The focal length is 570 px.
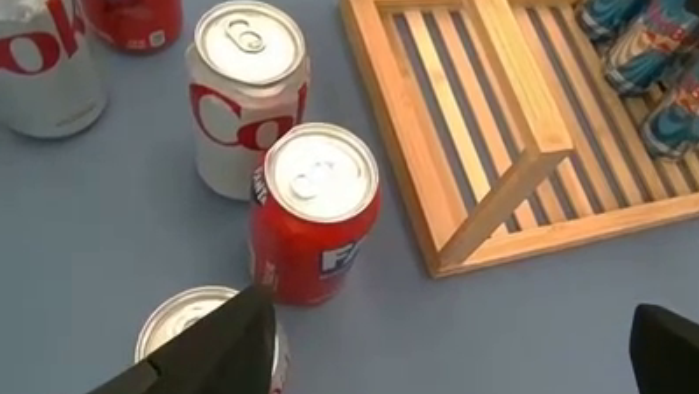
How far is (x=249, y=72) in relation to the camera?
0.298 m

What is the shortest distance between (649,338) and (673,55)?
44.6 centimetres

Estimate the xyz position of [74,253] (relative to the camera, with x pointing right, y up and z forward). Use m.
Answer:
(-0.163, -0.034, 0.359)

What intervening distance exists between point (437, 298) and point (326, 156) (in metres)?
0.153

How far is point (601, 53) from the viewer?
0.519 m

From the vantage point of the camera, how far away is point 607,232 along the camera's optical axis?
41.1 cm

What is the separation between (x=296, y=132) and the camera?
284 millimetres

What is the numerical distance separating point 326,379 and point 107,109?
0.233m

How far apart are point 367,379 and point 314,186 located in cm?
14.4

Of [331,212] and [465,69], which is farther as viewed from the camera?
[465,69]

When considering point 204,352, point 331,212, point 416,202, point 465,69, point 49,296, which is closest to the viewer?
point 204,352

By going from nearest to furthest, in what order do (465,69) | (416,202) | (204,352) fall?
(204,352), (416,202), (465,69)

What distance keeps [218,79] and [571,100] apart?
1.059 ft

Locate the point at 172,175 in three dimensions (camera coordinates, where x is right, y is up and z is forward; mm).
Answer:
(-115, 13, 393)

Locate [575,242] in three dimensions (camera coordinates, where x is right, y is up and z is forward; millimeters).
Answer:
(171, -34, 411)

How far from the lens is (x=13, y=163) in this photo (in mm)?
379

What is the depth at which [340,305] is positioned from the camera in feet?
1.219

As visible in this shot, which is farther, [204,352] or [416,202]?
[416,202]

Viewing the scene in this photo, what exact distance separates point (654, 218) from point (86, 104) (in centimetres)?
40.9

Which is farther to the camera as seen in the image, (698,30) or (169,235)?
(698,30)

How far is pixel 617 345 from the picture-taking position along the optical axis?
390 mm

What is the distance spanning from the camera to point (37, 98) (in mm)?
354

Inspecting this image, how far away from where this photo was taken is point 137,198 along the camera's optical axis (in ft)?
1.253
